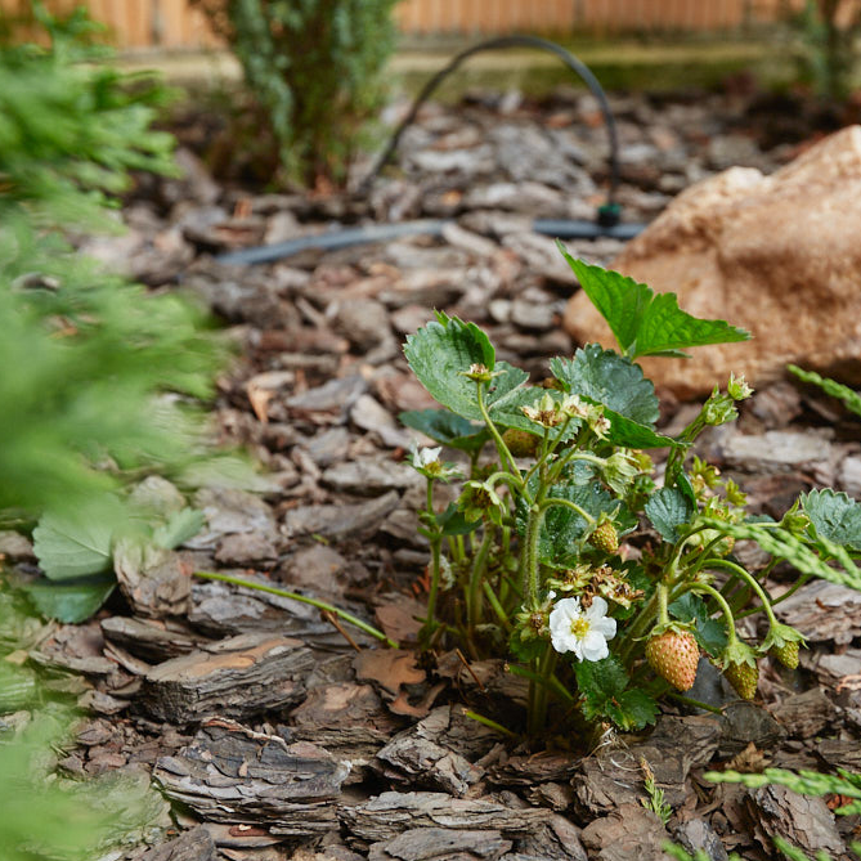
- width of the strawberry plant @ <588, 516> in scene: 125mm
- true length of the serrated green leaf @ <645, 314>: 64mm
- camera range to the serrated green leaf @ <645, 314>: 445mm
